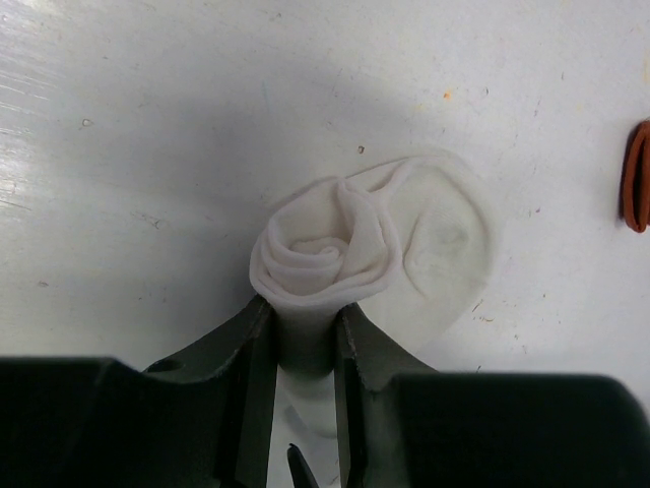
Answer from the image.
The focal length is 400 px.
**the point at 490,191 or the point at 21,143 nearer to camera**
The point at 21,143

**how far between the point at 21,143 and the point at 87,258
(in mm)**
35 mm

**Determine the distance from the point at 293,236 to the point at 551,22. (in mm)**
145 mm

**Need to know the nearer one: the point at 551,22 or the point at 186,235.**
The point at 186,235

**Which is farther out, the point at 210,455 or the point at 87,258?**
The point at 87,258

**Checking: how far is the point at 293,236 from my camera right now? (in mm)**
146 mm

